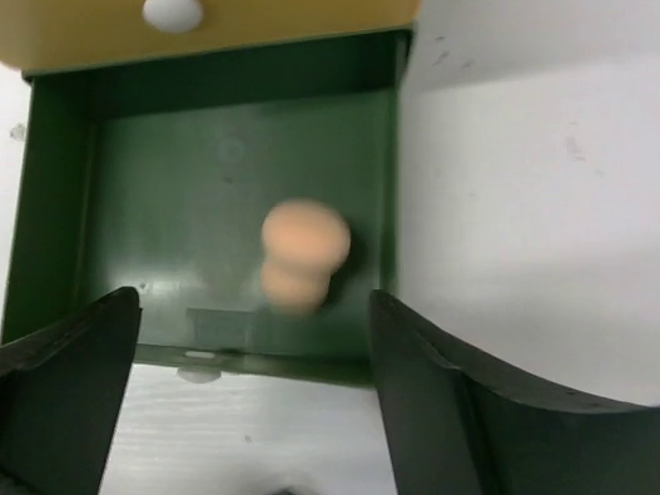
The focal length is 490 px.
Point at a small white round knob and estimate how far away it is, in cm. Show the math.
Position in the image: (172, 10)
Edges: (143, 11), (203, 11)
Apparent size = 203 − 143 = 60 px
Physical size ≈ 2.2 cm
Depth = focal length × physical size / apparent size = 490 × 2.2 / 60 = 18.0 cm
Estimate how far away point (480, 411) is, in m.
0.07
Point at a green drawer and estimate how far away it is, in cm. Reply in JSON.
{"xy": [160, 161], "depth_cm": 29.3}
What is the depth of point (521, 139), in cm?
26.4
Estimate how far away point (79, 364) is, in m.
0.11
